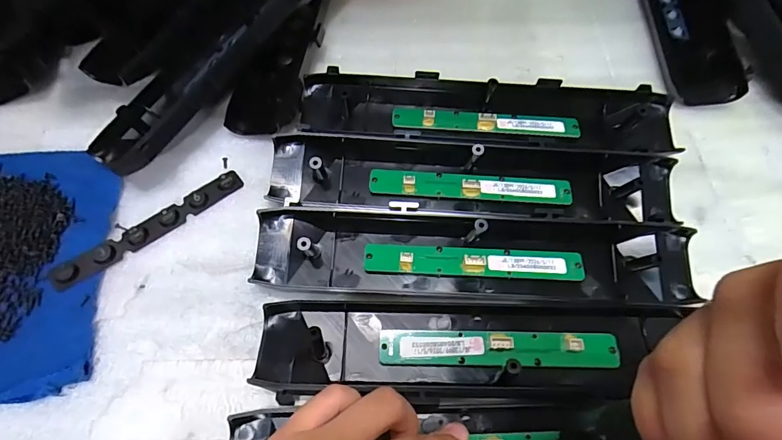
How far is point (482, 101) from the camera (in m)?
0.300
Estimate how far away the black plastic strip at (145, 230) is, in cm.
27.5
